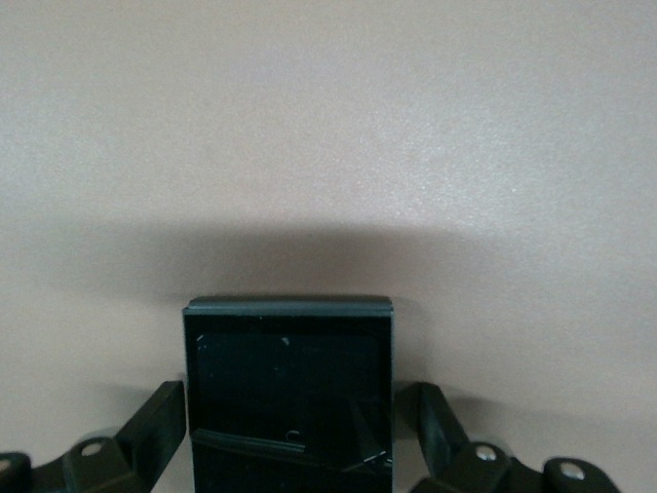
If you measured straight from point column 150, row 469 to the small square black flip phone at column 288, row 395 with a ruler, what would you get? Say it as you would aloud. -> five centimetres
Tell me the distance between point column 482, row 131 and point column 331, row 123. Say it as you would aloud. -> five centimetres
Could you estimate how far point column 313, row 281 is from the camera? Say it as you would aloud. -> fifteen centimetres
